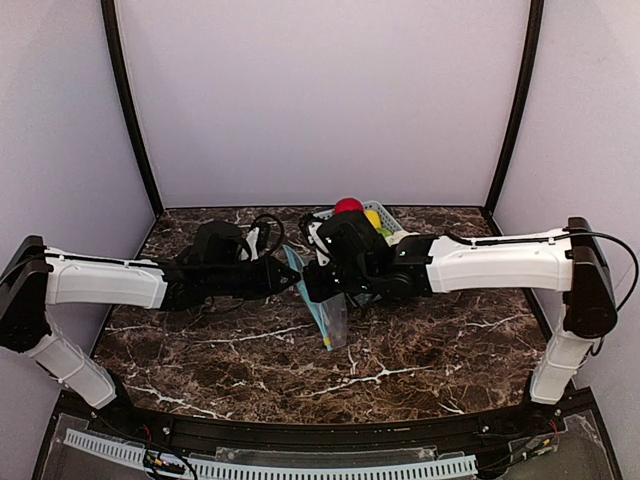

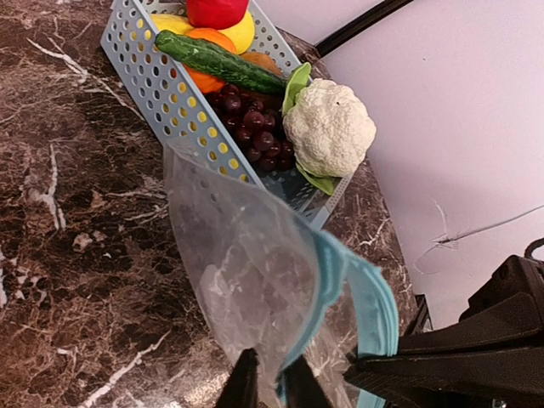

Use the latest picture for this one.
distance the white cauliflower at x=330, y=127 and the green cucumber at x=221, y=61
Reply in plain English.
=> approx 5.1 in
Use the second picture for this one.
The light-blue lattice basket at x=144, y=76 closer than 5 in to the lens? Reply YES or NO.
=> NO.
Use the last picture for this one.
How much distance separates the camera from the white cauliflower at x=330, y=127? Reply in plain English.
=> That's 11.2 in.
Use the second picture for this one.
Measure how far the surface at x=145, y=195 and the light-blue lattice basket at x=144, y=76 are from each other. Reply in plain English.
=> ~4.1 in
